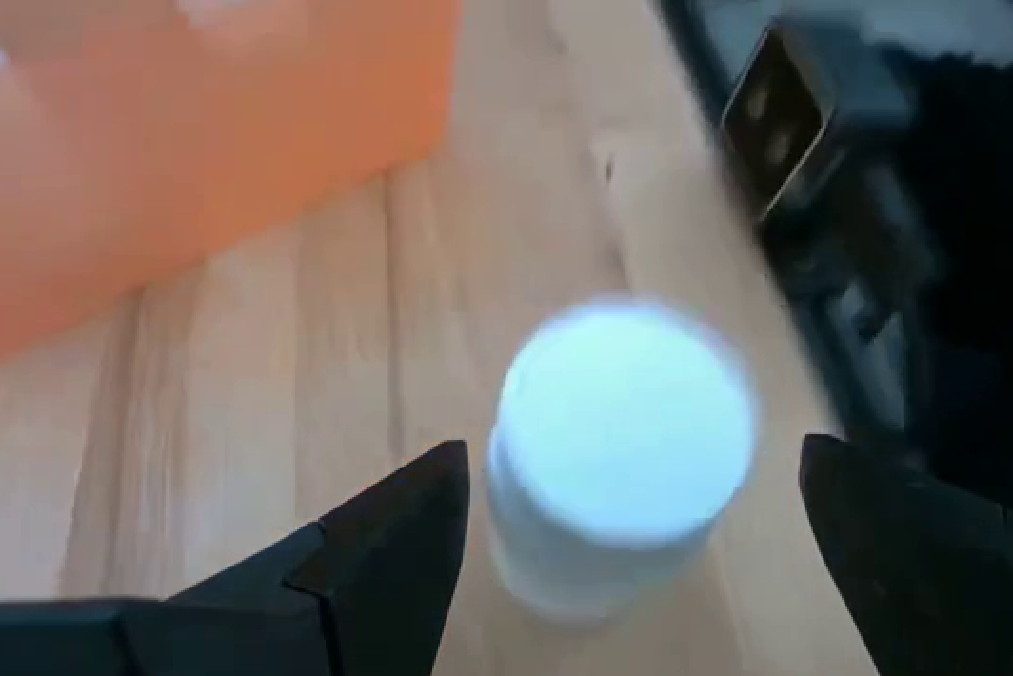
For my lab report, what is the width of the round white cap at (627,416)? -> Probably around 0.035 m.
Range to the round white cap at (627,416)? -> The round white cap at (627,416) sits about 0.084 m away.
